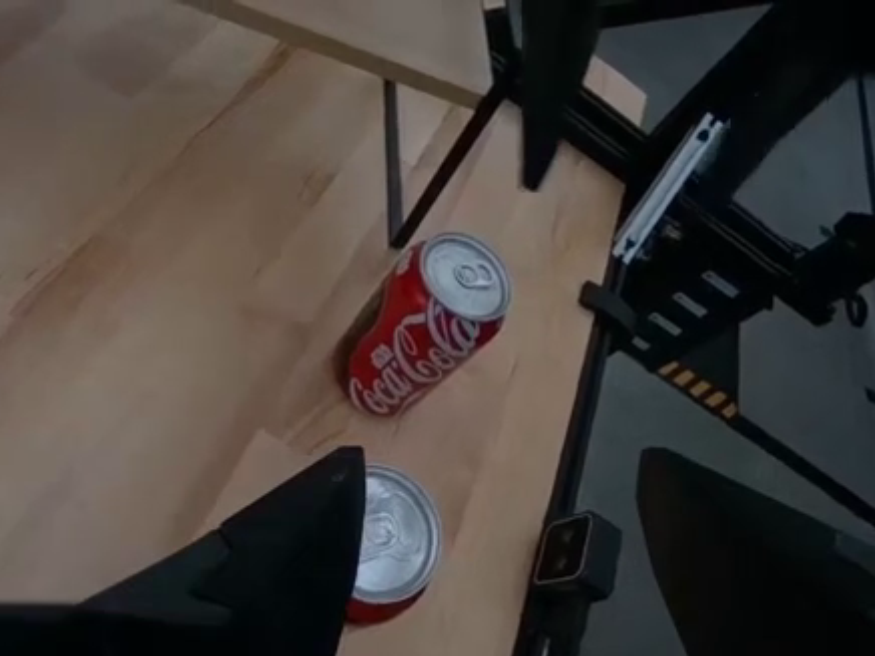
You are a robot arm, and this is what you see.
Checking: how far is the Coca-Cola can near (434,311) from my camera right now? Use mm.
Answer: Depth: 323 mm.
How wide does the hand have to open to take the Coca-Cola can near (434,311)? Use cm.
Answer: Looks like 5.8 cm.
